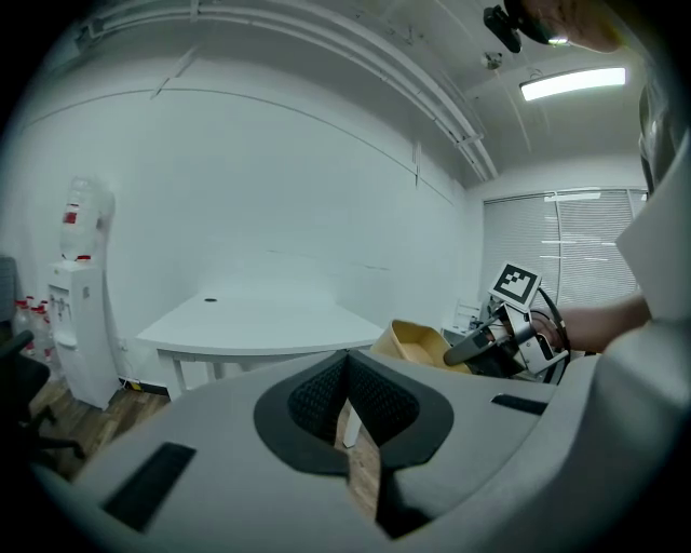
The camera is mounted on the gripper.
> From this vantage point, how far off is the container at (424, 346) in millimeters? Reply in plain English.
Along the camera's viewing axis, the container at (424, 346) is 261 millimetres out.
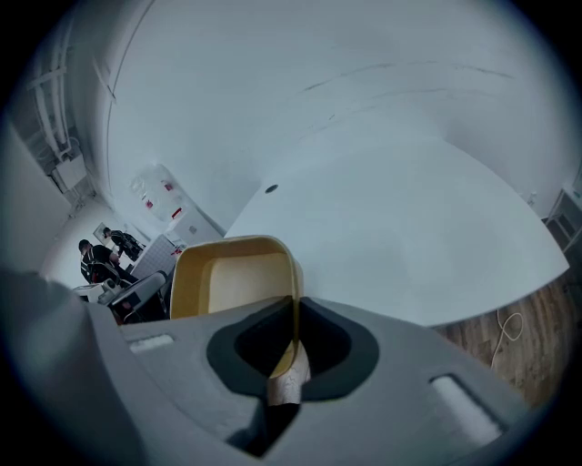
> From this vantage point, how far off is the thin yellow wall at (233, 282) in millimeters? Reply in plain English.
Along the camera's viewing axis, the thin yellow wall at (233, 282) is 153 millimetres out.
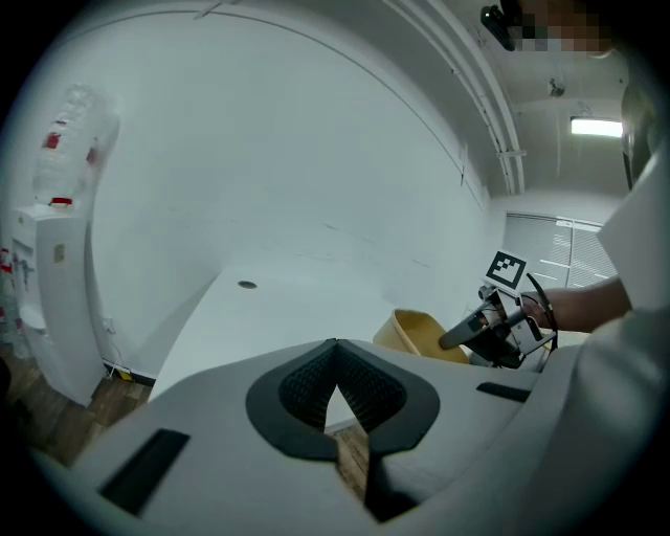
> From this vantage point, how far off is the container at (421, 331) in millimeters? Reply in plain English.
Along the camera's viewing axis, the container at (421, 331) is 264 millimetres out.
